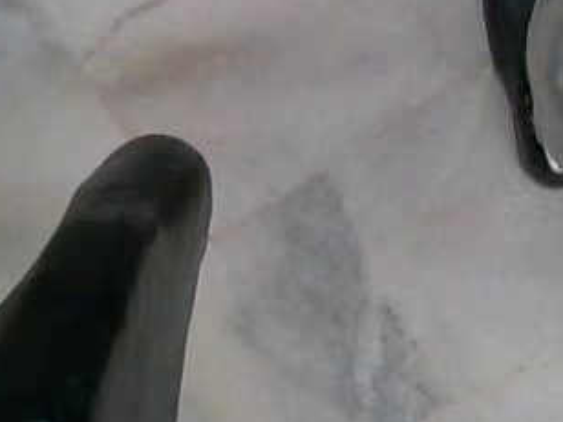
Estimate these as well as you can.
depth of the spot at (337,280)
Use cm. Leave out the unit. 63.8
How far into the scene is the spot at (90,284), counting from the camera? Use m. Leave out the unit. 0.068
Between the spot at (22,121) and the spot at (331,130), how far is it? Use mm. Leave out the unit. 272
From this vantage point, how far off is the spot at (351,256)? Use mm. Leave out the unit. 630
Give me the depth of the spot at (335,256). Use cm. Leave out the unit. 63.2
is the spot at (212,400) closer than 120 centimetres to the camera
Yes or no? yes
